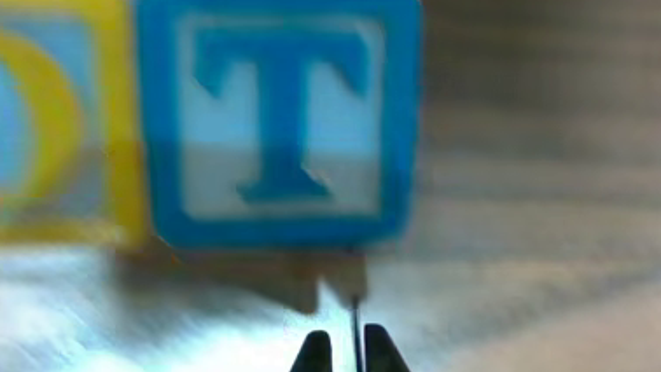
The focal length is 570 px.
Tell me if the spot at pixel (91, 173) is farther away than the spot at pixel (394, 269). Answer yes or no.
No.
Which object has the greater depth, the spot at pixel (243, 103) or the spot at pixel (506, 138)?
The farther one is the spot at pixel (506, 138).
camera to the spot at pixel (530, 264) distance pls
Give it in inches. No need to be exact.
Around 4 in.
